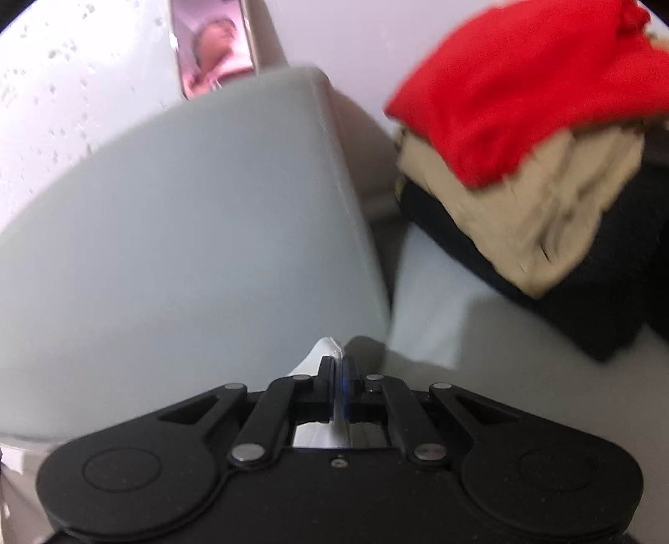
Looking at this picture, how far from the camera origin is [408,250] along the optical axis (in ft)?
0.761

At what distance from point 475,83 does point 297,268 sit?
16.8 cm

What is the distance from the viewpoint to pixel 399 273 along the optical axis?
0.226 metres

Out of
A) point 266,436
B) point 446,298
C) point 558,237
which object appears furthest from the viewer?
point 446,298

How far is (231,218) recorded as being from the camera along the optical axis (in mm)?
214

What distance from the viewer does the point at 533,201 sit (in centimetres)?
12.3

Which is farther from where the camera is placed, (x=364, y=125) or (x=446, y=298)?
(x=364, y=125)

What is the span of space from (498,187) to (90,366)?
1.188 feet

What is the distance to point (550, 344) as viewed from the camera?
0.120 metres

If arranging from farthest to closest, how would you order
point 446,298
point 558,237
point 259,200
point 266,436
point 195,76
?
point 195,76 > point 259,200 > point 446,298 > point 558,237 > point 266,436

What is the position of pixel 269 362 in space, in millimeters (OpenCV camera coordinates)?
(-57, 58, 236)

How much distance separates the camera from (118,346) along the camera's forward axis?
227mm

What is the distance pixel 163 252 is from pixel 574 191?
0.878 ft

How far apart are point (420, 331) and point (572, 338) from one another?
0.294 ft

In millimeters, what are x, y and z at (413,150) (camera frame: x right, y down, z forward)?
(51, -97, 201)

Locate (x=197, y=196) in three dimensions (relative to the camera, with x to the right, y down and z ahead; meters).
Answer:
(-0.108, -0.068, 0.209)

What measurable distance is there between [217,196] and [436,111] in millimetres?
160

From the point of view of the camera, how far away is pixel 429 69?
0.150 m

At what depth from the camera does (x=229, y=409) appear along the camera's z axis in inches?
2.93

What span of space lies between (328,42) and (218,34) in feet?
0.399

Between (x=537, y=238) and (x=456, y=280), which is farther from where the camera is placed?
(x=456, y=280)

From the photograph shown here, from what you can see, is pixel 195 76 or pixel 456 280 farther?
pixel 195 76

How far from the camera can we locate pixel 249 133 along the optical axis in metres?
0.203
